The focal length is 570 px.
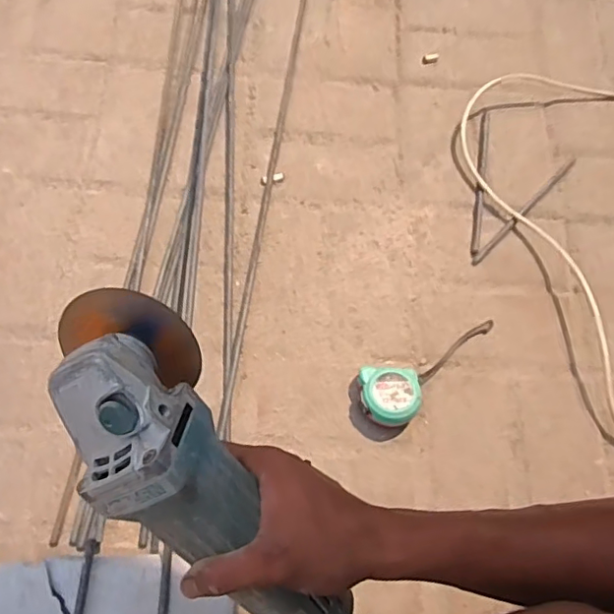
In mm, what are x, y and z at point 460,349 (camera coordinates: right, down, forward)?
(184, 53, 694)

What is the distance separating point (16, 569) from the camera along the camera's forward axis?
47.5 centimetres

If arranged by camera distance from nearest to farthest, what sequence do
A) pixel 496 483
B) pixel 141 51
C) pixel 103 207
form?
pixel 496 483 < pixel 103 207 < pixel 141 51

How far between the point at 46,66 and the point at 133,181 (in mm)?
235

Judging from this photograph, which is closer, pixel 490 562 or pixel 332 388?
pixel 490 562

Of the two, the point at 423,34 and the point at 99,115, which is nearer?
the point at 99,115

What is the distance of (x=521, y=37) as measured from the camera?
924mm

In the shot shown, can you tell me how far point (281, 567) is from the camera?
0.297 metres

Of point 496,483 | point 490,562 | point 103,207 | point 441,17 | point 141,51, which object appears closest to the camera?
point 490,562

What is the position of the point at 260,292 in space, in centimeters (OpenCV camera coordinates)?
(-5.8, -1.7, 69.8)

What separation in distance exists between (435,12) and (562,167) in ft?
1.093

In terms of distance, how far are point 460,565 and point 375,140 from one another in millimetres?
626

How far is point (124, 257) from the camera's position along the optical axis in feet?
2.276

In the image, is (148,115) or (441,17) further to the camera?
(441,17)

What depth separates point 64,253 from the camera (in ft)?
2.244

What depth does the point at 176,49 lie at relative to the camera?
0.842 meters

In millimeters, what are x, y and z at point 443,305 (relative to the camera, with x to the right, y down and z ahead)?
(169, -1, 718)

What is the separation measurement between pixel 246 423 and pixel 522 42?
728 mm

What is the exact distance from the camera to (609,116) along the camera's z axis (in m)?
0.868

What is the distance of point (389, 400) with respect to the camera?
620 mm

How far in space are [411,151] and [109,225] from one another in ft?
1.384

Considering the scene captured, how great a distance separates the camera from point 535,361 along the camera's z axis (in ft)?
2.315

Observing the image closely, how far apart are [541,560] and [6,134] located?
0.783 metres
